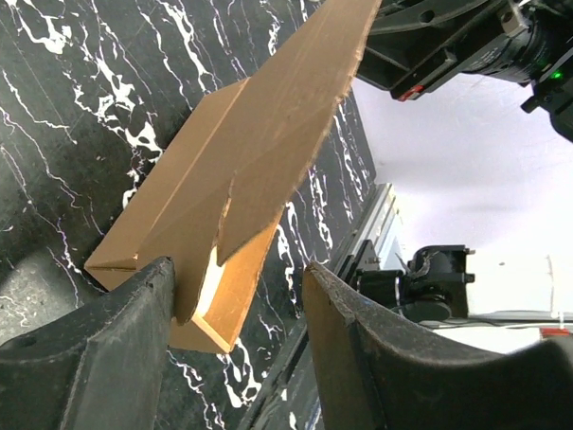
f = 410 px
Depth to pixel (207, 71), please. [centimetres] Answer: 35.9
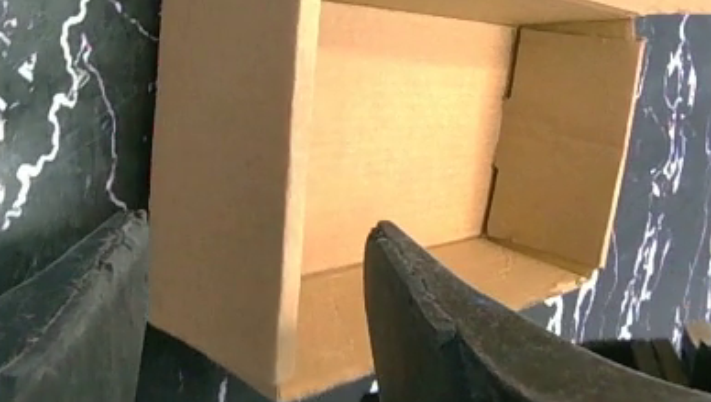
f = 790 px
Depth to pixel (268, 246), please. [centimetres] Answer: 17.6
